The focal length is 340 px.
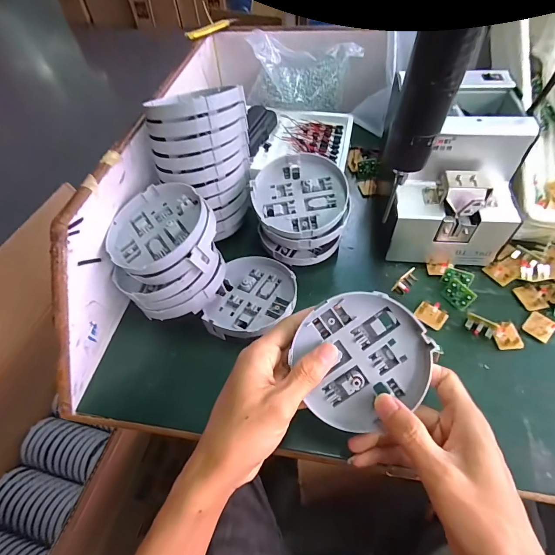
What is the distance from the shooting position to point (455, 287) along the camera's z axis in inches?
14.92

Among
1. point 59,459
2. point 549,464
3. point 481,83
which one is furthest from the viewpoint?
point 59,459

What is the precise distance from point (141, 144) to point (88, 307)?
7.72 inches

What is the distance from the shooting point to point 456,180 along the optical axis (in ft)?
1.14

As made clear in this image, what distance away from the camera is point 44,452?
726 mm

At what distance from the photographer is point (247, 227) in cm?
45.9

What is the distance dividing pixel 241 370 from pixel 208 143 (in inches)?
9.31

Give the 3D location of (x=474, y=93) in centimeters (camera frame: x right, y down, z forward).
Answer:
(22.1, -20.7, 38.4)

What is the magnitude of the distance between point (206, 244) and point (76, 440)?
0.70 m

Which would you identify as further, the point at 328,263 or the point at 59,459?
the point at 59,459

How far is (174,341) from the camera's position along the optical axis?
42.6 centimetres

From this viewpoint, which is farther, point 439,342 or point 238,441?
point 439,342

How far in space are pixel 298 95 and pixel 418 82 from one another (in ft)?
1.16

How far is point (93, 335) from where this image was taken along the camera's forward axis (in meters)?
0.35

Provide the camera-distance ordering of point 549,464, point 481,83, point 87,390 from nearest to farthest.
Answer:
1. point 549,464
2. point 87,390
3. point 481,83

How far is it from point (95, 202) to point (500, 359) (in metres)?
0.43

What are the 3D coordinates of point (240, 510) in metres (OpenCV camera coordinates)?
(-0.051, 0.325, 0.476)

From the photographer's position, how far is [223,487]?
8.86 inches

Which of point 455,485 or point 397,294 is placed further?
point 397,294

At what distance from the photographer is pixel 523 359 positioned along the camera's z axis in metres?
0.34

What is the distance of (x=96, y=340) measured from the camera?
1.151 ft

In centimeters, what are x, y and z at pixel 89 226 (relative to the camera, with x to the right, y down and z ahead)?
(-18.0, -4.9, 32.8)

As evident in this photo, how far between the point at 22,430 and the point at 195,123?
0.76m
